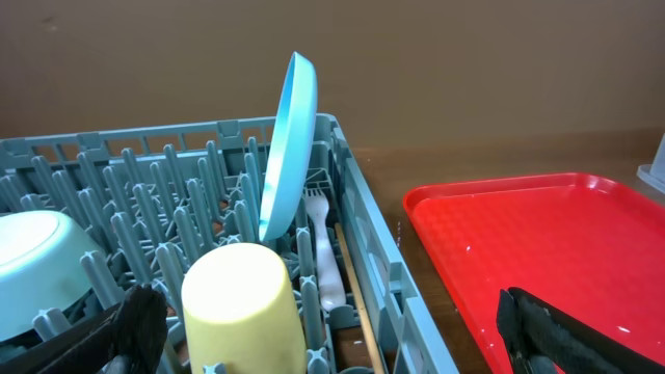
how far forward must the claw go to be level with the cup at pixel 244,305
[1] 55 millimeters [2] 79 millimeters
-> 1
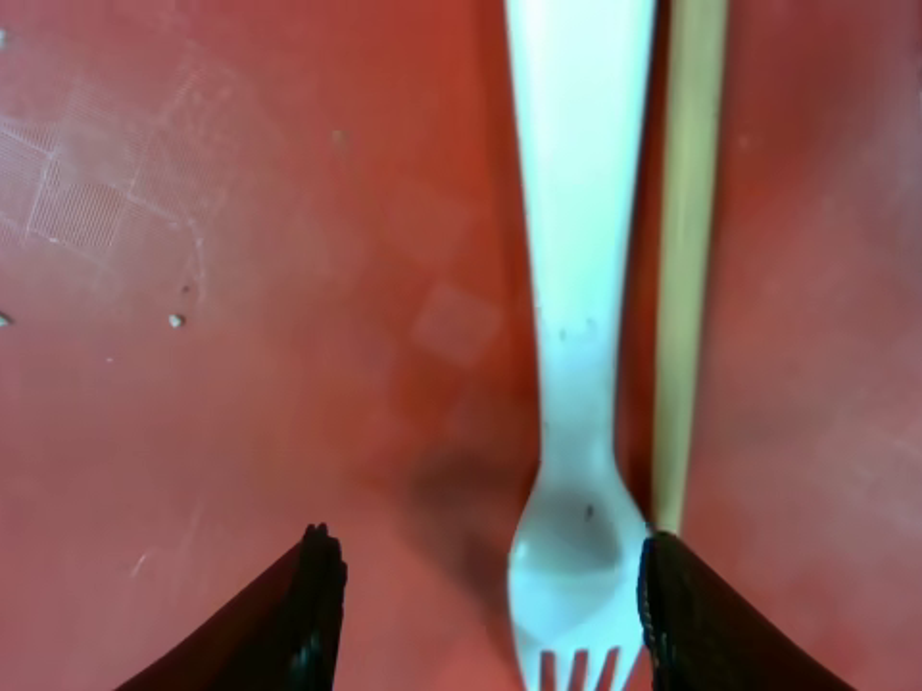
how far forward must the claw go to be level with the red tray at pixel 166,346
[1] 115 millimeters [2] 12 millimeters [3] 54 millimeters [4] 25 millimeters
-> 4
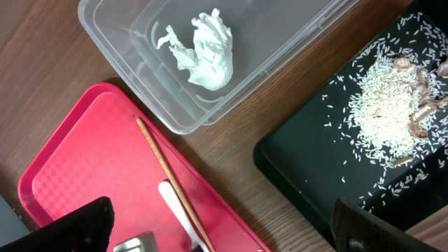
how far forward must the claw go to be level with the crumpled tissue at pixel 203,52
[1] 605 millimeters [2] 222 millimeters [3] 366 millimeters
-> 2
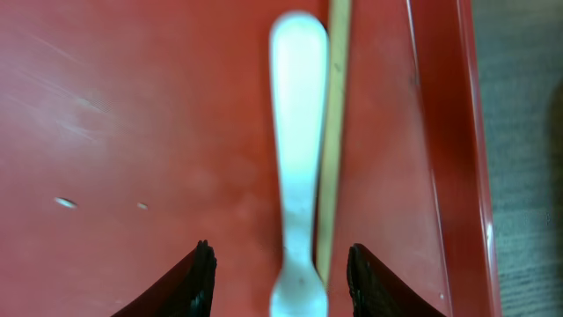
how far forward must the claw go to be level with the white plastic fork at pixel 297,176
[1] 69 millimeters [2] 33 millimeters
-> 2
